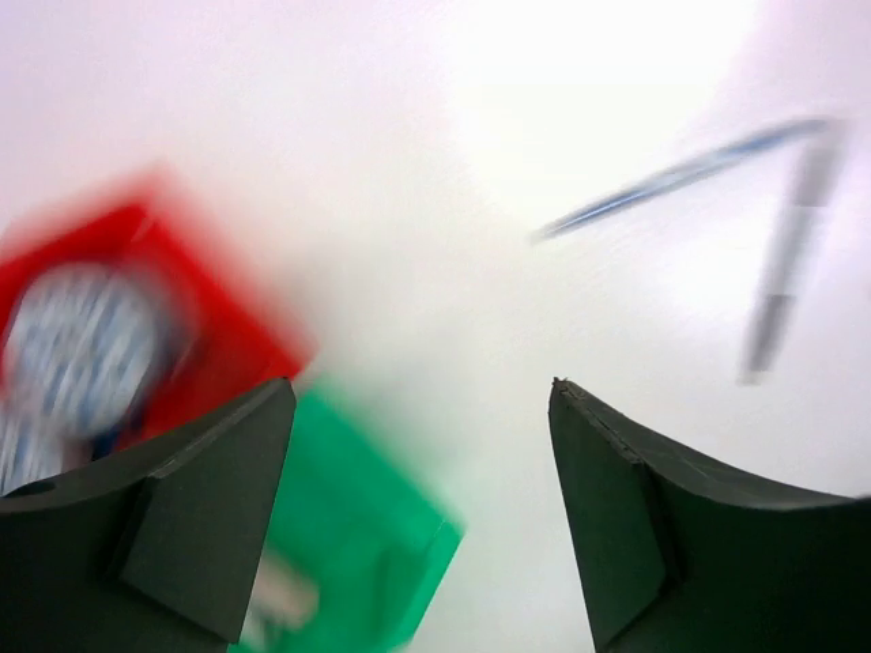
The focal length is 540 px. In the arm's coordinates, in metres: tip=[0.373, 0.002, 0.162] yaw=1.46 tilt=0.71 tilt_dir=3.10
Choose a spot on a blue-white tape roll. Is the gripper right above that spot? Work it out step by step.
Blue-white tape roll: at (82, 340)
Spot straight below the gripper: (442, 315)
Error right in the picture ≈ -0.150 m
Error up in the picture ≈ 0.000 m
Picture right, in the arm's axes = (cos(yaw), sin(yaw)) = (cos(1.46), sin(1.46)) = (0.111, 0.994)
Picture up, in the arm's axes = (-sin(yaw), cos(yaw)) = (-0.994, 0.111)
Move = error right * picture right + error up * picture up = -0.150 * (0.111, 0.994) + 0.000 * (-0.994, 0.111) = (-0.017, -0.149) m
Target = tip + move = (0.373, 0.002) + (-0.017, -0.149) = (0.356, -0.147) m
Length of the move = sqrt((-0.017)^2 + (-0.149)^2) = 0.150 m
Lined up (within 0.02 m)? 0.150 >= 0.02, so no
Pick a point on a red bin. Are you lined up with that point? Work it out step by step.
Red bin: at (163, 272)
Spot straight below the gripper: (442, 315)
Error right in the picture ≈ -0.132 m
Error up in the picture ≈ 0.027 m
Picture right, in the arm's axes = (cos(yaw), sin(yaw)) = (cos(1.46), sin(1.46)) = (0.111, 0.994)
Picture up, in the arm's axes = (-sin(yaw), cos(yaw)) = (-0.994, 0.111)
Move = error right * picture right + error up * picture up = -0.132 * (0.111, 0.994) + 0.027 * (-0.994, 0.111) = (-0.041, -0.128) m
Target = tip + move = (0.373, 0.002) + (-0.041, -0.128) = (0.332, -0.126) m
Length of the move = sqrt((-0.041)^2 + (-0.128)^2) = 0.134 m
Lined up (within 0.02 m)? 0.134 >= 0.02, so no
